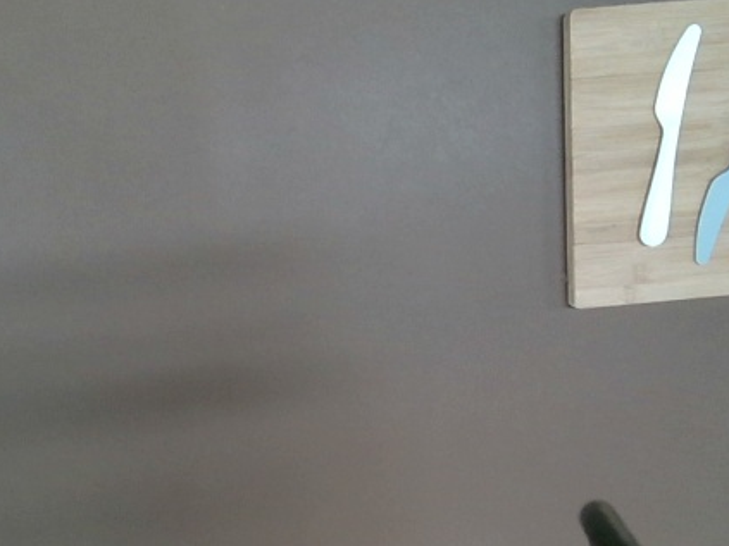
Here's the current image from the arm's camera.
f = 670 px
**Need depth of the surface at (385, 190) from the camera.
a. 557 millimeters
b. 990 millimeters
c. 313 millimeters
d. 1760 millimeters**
a. 557 millimeters

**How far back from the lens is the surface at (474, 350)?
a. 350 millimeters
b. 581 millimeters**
b. 581 millimeters

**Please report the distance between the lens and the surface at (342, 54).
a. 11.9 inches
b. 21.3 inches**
b. 21.3 inches

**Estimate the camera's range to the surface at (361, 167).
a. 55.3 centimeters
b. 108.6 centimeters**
a. 55.3 centimeters

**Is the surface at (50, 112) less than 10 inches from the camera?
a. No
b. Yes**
a. No

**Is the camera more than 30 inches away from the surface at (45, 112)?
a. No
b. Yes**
a. No

